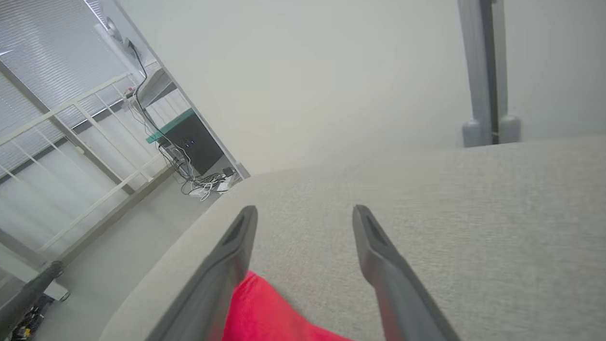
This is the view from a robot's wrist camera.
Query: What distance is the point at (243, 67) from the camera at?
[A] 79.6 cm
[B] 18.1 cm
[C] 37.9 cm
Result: A
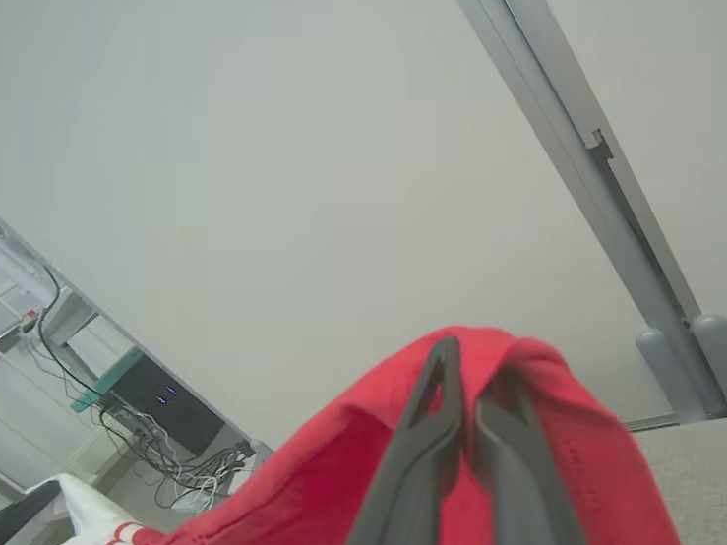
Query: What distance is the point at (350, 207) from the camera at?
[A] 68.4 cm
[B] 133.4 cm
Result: A
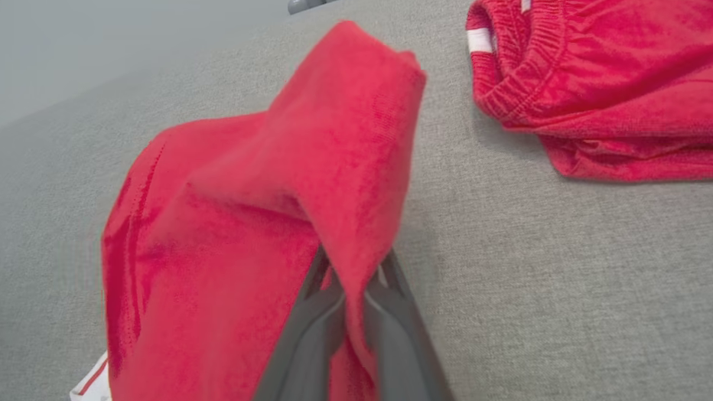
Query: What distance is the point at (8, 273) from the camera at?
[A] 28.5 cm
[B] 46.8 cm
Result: A
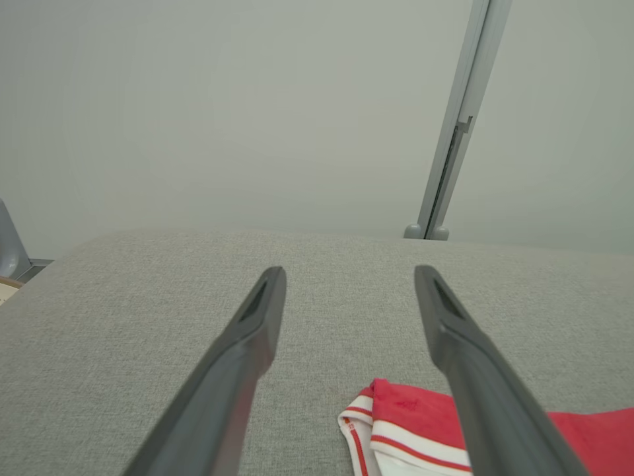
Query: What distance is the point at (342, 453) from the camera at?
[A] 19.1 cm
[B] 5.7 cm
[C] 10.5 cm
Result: A
